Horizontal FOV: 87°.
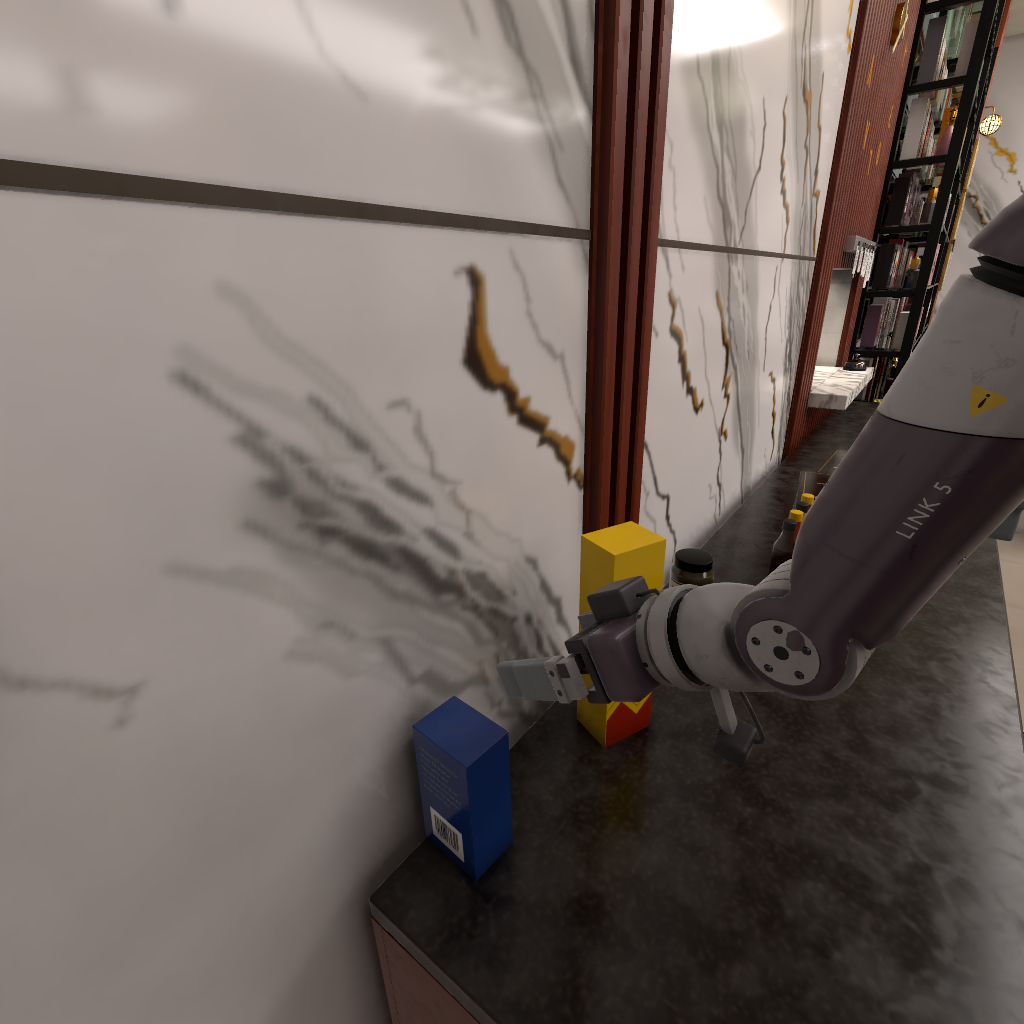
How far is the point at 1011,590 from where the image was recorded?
2.606 metres

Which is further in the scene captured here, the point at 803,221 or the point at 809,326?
the point at 809,326

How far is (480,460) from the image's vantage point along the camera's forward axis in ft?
1.788

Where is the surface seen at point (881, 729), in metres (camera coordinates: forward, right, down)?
(0.686, 0.470, 0.277)

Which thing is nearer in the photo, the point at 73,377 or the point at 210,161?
the point at 73,377

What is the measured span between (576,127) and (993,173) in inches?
238.33

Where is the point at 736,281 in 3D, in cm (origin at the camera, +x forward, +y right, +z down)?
(105.7, 44.0, -45.2)

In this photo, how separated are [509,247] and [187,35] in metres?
0.285

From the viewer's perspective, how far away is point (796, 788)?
0.610 m

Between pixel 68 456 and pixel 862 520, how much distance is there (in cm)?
38.7

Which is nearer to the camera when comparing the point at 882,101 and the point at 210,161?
the point at 210,161

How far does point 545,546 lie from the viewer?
68.5 cm

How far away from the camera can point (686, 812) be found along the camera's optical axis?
58.6 centimetres

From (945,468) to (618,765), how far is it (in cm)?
54.2

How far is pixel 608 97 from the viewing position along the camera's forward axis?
56.6 centimetres

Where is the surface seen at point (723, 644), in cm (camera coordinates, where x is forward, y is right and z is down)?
(31.0, 12.2, 7.6)

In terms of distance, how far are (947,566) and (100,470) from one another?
1.366 feet

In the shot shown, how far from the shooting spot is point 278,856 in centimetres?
44.5

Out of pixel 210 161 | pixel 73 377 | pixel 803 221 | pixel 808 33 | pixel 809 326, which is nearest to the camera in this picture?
pixel 73 377

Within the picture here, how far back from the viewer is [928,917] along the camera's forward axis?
483mm

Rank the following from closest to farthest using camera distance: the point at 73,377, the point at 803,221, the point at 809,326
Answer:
the point at 73,377
the point at 803,221
the point at 809,326

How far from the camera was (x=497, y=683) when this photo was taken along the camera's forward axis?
663 mm

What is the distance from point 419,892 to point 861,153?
2233 millimetres
